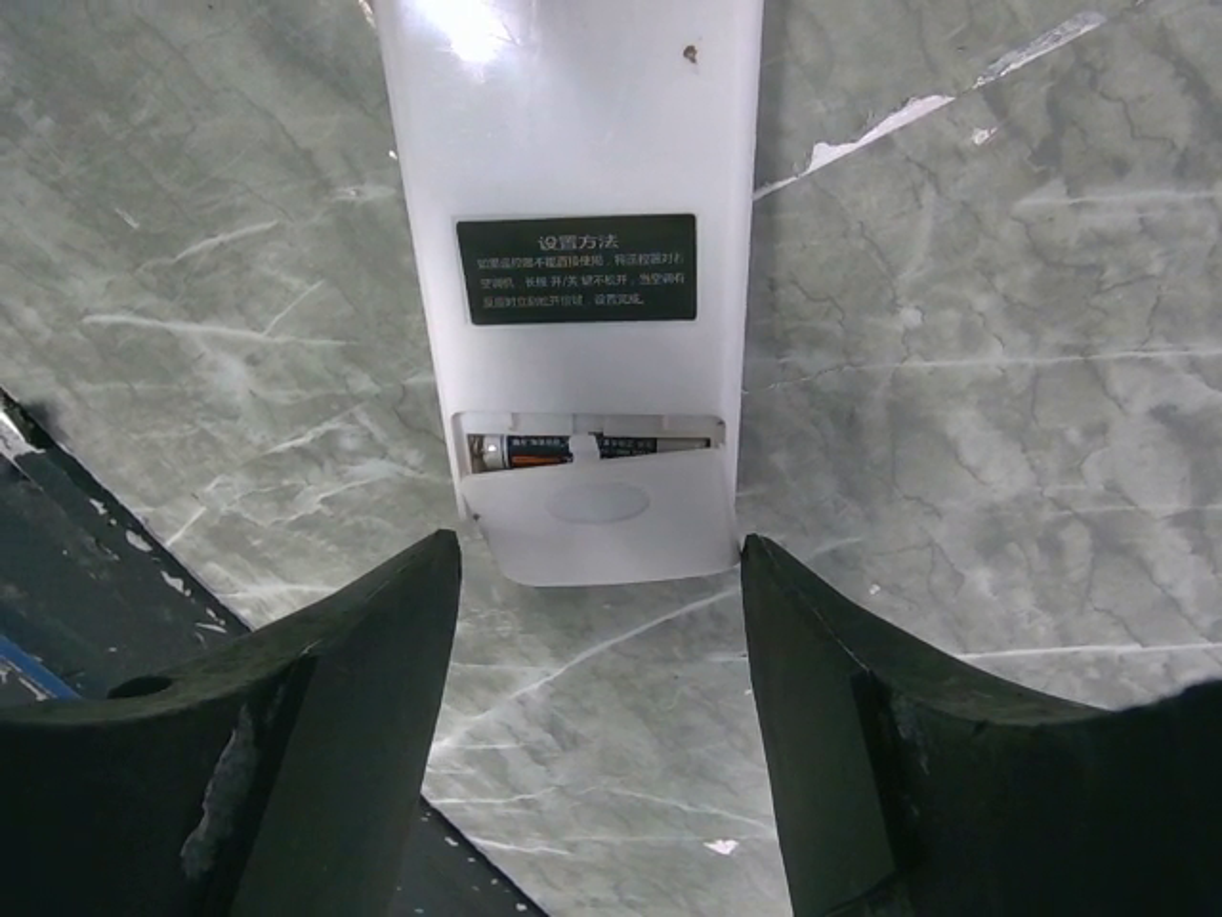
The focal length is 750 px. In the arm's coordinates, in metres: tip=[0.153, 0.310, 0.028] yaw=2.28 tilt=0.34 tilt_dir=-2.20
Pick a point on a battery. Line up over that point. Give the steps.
Battery: pixel (499, 453)
Where the gripper would land: (597, 547)
Gap right in the picture ≈ -0.017 m
Gap up in the picture ≈ 0.021 m
Picture right, in the arm's axes = (cos(yaw), sin(yaw)) = (cos(2.28), sin(2.28)) = (-0.651, 0.759)
Picture up, in the arm's axes = (-sin(yaw), cos(yaw)) = (-0.759, -0.651)
Move = gap right * picture right + gap up * picture up = -0.017 * (-0.651, 0.759) + 0.021 * (-0.759, -0.651) = (-0.005, -0.027) m
New position = tip + move = (0.153, 0.310) + (-0.005, -0.027) = (0.148, 0.283) m
Length of the move = sqrt((-0.005)^2 + (-0.027)^2) = 0.027 m
Lined up already (within 0.02 m)? 0.027 >= 0.02, so no
